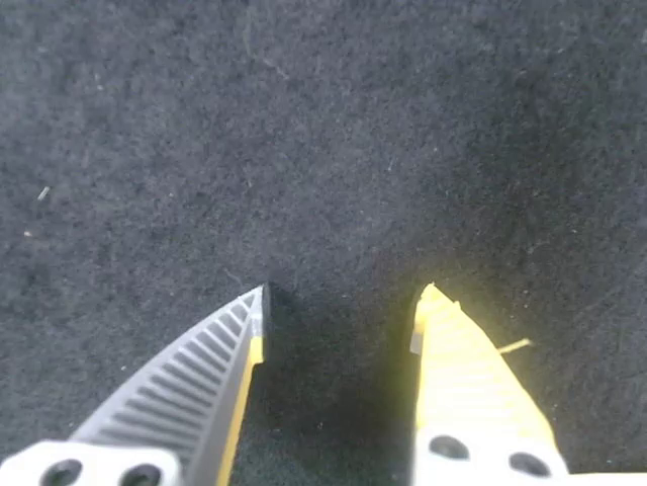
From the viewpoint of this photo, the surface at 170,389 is 8.3 cm away.
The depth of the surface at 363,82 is 11.6 cm.
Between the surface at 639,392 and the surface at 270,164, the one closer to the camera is the surface at 270,164.
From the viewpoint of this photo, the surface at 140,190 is 11.7 cm away.
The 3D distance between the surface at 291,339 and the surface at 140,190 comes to 5.7 cm.
